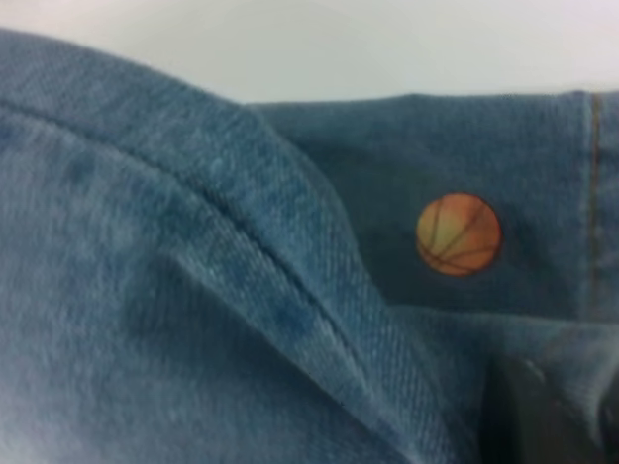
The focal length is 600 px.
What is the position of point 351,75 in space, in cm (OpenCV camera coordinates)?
(2.1, -7.9, 30.7)

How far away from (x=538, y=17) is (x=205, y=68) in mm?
198

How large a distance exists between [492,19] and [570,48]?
39mm

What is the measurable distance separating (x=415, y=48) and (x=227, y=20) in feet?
0.46

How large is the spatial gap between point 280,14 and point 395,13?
0.253ft

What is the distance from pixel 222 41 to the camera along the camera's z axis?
0.37 m

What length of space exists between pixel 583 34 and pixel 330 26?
130mm

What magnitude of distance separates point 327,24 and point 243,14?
0.07 m

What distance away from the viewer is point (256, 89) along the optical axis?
13.52 inches

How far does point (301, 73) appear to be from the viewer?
0.33 m

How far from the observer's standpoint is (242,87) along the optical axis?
0.35 m

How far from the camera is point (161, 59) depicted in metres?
0.40

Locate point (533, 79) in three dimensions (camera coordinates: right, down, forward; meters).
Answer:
(0.092, -0.063, 0.253)

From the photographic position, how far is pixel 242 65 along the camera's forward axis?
0.35m

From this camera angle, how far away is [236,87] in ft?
1.16

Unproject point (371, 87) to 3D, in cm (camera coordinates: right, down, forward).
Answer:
(3.1, -7.1, 29.8)

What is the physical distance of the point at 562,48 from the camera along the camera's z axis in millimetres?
248

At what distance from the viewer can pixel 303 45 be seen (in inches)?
13.04
